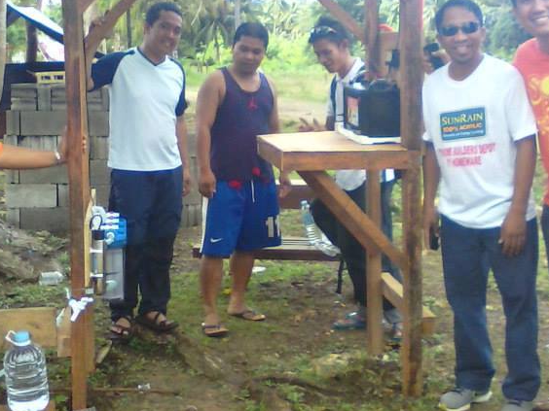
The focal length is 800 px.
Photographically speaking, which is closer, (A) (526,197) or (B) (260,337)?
(A) (526,197)

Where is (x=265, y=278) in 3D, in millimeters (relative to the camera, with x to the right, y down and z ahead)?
(-72, 551, 6109)

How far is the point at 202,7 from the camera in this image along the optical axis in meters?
30.4

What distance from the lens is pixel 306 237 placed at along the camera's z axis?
19.5 ft

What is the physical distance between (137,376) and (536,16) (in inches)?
101

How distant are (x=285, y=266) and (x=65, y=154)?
3.23 metres

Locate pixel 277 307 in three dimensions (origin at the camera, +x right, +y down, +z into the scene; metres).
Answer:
(0.02, 0.68, 5.41)

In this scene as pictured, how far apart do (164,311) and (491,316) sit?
6.77ft

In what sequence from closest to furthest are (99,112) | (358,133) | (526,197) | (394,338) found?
1. (526,197)
2. (358,133)
3. (394,338)
4. (99,112)

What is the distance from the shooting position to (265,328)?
16.2ft

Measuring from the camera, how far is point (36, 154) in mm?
3641

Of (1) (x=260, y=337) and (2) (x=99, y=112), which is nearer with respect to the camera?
(1) (x=260, y=337)

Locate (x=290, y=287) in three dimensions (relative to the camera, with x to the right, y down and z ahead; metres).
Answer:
(0.12, 0.60, 5.91)

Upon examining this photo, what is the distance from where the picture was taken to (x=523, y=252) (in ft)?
10.9

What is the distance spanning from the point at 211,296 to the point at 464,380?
66.1 inches

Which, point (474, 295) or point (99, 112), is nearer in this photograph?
point (474, 295)

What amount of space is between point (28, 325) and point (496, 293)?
3.36m

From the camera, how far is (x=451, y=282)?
11.7ft

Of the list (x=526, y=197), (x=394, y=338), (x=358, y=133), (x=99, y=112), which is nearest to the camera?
(x=526, y=197)

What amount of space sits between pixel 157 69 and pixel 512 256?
2219 millimetres

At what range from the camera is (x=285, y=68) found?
3226 centimetres

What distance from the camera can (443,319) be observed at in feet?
16.9

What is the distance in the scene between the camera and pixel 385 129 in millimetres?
3769
